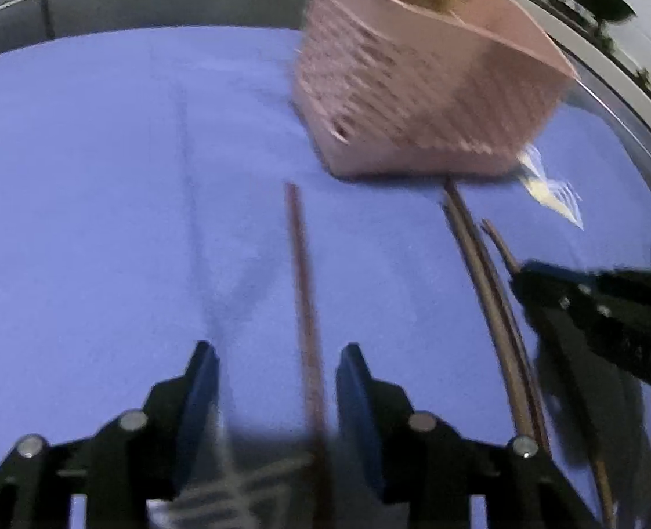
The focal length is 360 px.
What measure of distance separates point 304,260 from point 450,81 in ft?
0.371

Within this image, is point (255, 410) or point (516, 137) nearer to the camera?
point (255, 410)

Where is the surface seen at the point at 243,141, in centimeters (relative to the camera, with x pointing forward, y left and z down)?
(19.3, 4.6, -7.1)

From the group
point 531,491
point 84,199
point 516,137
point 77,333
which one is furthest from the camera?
point 516,137

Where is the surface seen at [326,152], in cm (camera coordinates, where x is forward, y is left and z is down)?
(19.1, -0.2, -6.1)

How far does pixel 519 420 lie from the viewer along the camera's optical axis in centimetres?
15.1

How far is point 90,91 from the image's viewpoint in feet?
0.631

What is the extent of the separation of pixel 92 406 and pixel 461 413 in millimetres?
156

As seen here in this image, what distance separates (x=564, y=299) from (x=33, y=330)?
9.97 inches

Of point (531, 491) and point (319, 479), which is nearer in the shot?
point (531, 491)

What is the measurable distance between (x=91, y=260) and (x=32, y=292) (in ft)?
0.107

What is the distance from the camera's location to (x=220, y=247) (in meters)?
0.155

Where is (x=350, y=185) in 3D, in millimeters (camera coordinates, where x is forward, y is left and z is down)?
(196, -14, -44)

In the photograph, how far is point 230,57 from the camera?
9.77 inches

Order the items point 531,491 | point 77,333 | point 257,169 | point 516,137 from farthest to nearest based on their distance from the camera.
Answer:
point 516,137, point 257,169, point 77,333, point 531,491

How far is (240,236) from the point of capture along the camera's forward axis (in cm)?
16.0

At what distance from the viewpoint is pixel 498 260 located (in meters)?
0.203

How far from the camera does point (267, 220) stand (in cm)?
16.9

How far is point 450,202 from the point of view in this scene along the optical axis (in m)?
0.212

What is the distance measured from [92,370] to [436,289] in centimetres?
16.1

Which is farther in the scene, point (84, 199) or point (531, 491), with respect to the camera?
point (84, 199)

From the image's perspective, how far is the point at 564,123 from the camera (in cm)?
40.2

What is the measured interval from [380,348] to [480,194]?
0.467 feet
